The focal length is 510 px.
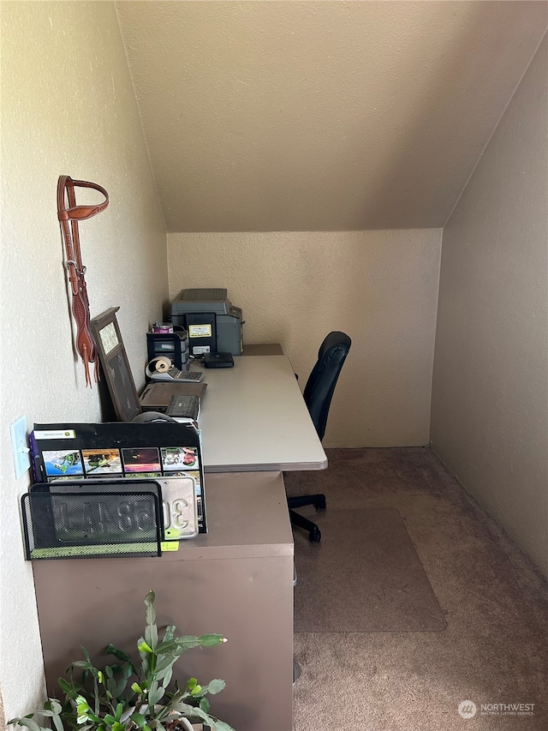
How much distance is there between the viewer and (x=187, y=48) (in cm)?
194

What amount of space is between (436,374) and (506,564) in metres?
1.37

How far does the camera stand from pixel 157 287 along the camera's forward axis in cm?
272

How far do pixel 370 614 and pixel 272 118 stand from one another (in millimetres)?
2116

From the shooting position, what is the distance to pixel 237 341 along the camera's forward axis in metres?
2.86

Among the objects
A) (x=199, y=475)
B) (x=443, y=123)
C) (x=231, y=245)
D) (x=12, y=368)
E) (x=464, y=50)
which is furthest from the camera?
(x=231, y=245)

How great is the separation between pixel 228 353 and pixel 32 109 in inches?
70.6

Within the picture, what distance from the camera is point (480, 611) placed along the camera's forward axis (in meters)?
1.92

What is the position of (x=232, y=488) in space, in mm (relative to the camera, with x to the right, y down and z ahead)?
(-116, 342, 1415)

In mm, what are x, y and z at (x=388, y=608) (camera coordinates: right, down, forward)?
(441, 936, 1956)

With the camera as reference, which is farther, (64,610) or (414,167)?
(414,167)

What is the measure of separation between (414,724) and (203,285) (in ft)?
8.06

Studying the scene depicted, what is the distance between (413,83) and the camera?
2.13 meters

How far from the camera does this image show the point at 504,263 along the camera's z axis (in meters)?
2.36

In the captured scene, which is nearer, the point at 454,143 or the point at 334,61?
the point at 334,61

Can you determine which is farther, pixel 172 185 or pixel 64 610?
pixel 172 185

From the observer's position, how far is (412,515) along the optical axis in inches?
102

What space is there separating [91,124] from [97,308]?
1.81ft

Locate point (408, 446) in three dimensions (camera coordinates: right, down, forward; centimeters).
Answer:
(92, 56, 347)

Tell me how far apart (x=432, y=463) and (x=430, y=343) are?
2.54 feet

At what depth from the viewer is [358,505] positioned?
2711 millimetres

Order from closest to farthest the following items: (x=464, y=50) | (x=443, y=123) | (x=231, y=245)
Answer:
(x=464, y=50)
(x=443, y=123)
(x=231, y=245)

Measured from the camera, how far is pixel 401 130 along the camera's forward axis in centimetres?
237
